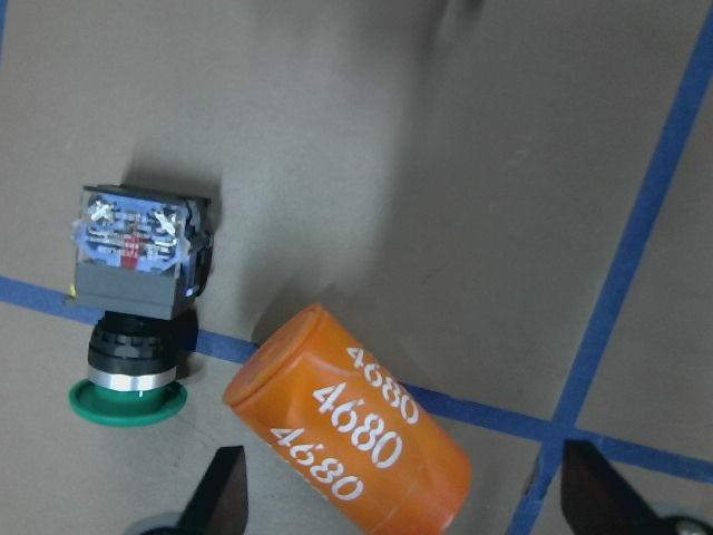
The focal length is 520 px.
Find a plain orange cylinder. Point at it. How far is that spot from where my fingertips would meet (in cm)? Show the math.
Where the fingertips would meet: pixel (399, 454), depth ≈ 16.0 cm
Plain orange cylinder: pixel (313, 392), depth ≈ 15.6 cm
Forward = object depth − fingertip depth = 15.6 − 16.0 = -0.4 cm
Right of the fingertips ≈ -2.6 cm
Down from the fingertips ≈ -2.0 cm
Distance = √(forward² + right² + down²) = √((-0.4)² + (-2.6)² + (-2.0)²) = 3.3 cm
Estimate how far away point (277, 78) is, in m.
0.182
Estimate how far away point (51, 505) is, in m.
0.220
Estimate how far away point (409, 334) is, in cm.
20.3
